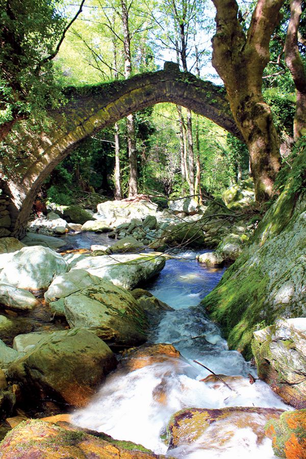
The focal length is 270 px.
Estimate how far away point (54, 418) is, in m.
2.262
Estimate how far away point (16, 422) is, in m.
2.160
